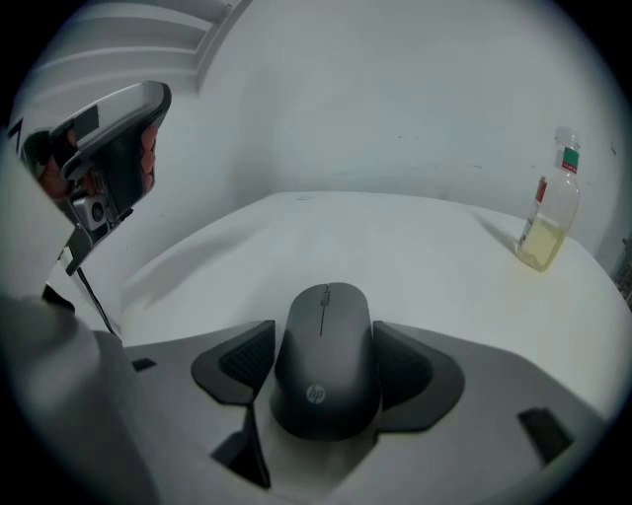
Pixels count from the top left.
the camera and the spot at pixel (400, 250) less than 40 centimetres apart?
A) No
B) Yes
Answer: B
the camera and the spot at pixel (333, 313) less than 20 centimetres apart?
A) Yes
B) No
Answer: A
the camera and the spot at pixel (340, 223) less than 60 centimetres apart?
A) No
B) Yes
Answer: B
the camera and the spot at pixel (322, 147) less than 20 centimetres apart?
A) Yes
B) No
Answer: B
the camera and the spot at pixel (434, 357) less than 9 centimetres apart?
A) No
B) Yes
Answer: B
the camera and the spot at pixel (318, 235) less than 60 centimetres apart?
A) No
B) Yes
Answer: B
